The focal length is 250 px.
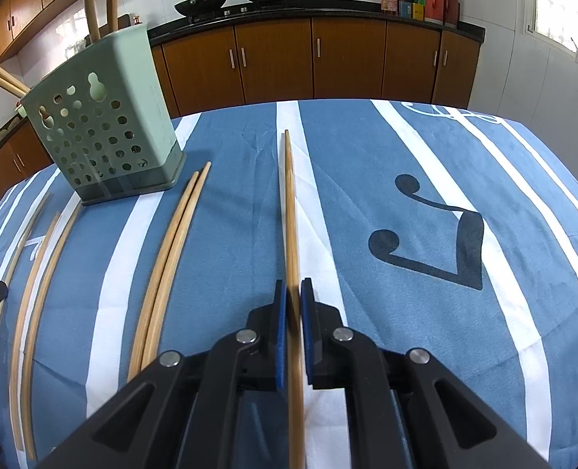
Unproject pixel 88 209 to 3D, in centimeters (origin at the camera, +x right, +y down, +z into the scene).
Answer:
(-20.7, -2.4, 19.2)

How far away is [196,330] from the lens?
11.8 cm

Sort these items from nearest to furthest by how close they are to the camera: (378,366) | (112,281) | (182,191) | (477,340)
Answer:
(378,366)
(477,340)
(112,281)
(182,191)

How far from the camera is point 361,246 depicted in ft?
0.479

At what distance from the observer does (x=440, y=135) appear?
0.235m

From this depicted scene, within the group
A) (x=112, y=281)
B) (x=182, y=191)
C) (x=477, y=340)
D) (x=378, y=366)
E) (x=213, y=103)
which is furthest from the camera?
(x=213, y=103)

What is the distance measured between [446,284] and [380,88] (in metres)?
1.435

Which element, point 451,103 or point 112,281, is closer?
point 112,281

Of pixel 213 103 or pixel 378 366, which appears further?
pixel 213 103

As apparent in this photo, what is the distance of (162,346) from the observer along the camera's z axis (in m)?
0.112

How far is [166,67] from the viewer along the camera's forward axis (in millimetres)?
926

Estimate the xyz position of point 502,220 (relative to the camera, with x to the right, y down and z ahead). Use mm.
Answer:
(179, -10, 149)

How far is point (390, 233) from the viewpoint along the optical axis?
0.493ft

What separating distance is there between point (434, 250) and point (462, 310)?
44mm

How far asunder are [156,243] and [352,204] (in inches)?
5.60

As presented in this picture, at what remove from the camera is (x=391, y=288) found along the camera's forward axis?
0.416ft

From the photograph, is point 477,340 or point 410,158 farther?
point 410,158

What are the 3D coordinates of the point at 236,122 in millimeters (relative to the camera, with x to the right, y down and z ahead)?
(-62, -131, 263)

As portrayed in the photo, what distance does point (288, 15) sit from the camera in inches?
32.65

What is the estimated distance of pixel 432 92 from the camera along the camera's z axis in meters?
1.183

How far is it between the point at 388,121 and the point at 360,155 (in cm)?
9.2

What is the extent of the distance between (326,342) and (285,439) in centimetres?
5.9

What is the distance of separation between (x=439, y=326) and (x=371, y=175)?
0.416ft
